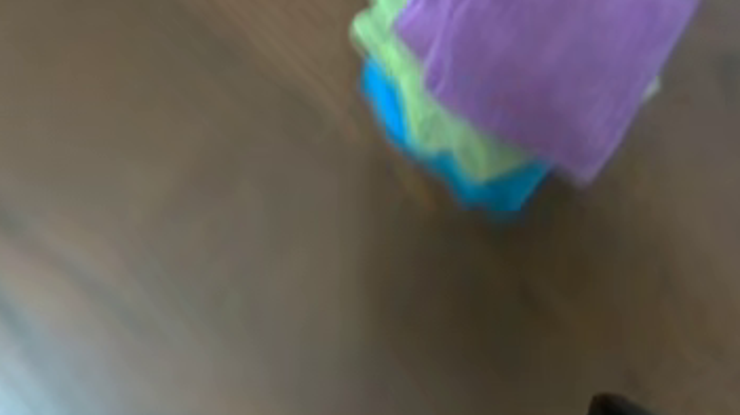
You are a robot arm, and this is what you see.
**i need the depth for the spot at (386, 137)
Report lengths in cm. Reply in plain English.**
The camera is separated from the spot at (386, 137) by 48 cm.

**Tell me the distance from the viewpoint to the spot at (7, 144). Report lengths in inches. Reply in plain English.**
The depth of the spot at (7, 144) is 16 in.

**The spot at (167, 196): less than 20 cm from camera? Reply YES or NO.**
NO

